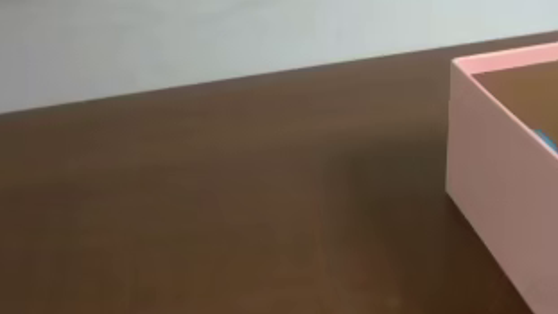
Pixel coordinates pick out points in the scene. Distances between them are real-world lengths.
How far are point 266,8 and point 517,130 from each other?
0.364 meters

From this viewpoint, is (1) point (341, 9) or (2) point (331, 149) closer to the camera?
(2) point (331, 149)

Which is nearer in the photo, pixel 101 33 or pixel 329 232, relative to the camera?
pixel 329 232

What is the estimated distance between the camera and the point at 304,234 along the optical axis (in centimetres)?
39.3

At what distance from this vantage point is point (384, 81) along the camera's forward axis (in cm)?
58.3

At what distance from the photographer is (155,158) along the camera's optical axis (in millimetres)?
502

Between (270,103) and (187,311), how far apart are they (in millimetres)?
269

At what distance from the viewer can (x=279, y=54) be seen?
2.055ft

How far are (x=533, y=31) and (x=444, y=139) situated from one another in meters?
0.267

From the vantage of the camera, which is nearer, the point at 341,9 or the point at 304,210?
the point at 304,210

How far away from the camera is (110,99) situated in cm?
62.0

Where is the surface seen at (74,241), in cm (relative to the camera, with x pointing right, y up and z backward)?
(-14.1, -5.8, -41.5)

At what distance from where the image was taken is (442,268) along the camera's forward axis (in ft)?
1.151

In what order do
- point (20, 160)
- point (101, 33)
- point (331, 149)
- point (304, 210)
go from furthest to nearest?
point (101, 33) → point (20, 160) → point (331, 149) → point (304, 210)

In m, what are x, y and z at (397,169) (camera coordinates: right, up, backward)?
(0.092, -0.009, -0.446)

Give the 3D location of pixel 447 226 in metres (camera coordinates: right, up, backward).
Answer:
(0.112, -0.046, -0.381)

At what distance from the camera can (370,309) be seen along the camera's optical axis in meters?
0.330

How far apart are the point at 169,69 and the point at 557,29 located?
44.3 centimetres

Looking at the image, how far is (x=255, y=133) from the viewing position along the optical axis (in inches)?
20.45

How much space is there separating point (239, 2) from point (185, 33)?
0.209 feet

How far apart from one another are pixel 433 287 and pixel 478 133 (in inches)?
3.75

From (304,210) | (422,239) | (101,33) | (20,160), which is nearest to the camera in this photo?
(422,239)

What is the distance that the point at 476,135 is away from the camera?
34.4 cm
